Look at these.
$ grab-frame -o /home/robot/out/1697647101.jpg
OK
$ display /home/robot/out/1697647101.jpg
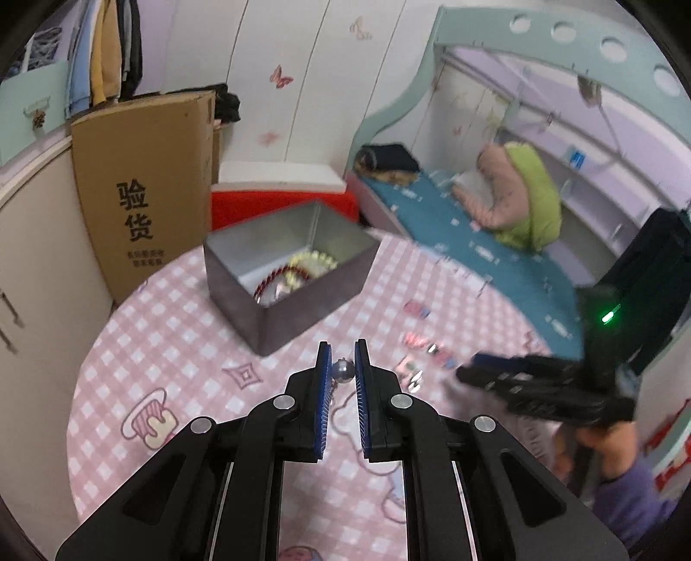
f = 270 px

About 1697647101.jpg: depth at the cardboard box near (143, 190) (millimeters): 596
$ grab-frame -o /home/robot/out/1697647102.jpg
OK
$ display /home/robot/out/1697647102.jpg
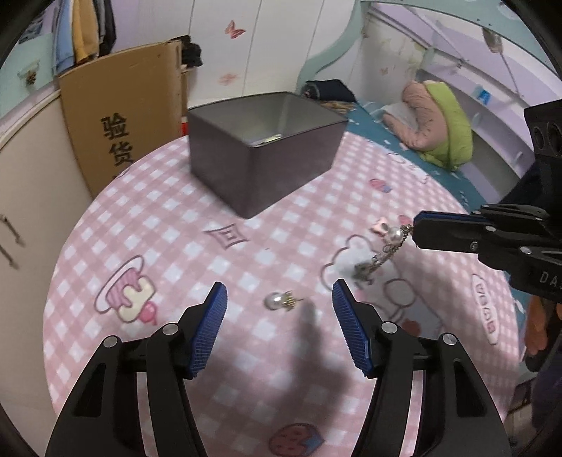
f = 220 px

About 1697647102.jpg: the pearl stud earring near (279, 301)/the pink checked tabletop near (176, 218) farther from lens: pink checked tabletop
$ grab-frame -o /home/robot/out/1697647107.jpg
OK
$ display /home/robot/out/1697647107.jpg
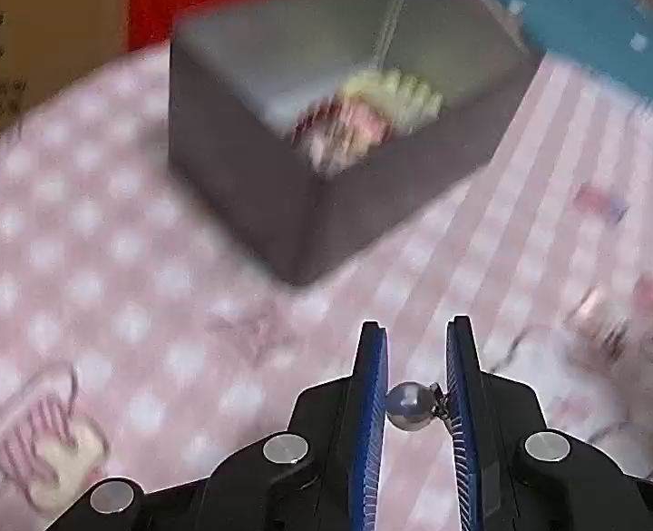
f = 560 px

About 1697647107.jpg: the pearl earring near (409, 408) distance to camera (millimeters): 122
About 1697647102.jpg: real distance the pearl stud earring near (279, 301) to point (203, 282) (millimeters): 53
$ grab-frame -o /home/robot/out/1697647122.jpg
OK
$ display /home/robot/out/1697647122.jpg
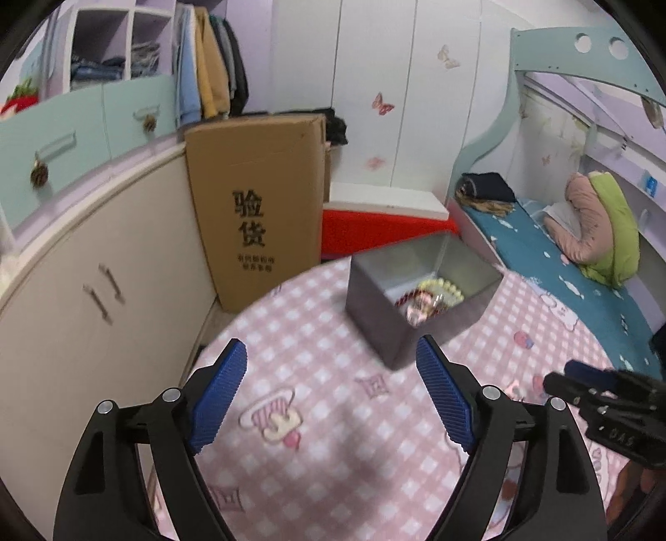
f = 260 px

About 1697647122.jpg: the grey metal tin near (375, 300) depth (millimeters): 214
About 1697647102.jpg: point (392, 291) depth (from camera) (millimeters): 159
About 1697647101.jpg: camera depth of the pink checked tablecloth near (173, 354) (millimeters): 190
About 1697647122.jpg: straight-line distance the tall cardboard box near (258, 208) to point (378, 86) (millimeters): 974
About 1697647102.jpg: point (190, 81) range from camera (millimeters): 1042
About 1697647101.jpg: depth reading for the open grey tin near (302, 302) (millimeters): 205
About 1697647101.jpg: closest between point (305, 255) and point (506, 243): point (305, 255)
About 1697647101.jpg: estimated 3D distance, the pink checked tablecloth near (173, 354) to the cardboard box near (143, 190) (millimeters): 696
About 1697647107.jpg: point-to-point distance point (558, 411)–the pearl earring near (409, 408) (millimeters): 113
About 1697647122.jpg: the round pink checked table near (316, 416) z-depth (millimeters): 185
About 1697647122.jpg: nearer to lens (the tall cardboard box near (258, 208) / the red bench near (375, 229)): tall cardboard box
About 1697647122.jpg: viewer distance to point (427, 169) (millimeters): 1377
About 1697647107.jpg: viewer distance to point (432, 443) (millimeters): 190
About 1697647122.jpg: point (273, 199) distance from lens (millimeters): 799
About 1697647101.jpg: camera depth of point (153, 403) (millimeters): 155
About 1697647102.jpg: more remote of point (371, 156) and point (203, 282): point (371, 156)
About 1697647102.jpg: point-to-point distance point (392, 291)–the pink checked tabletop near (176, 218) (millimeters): 191
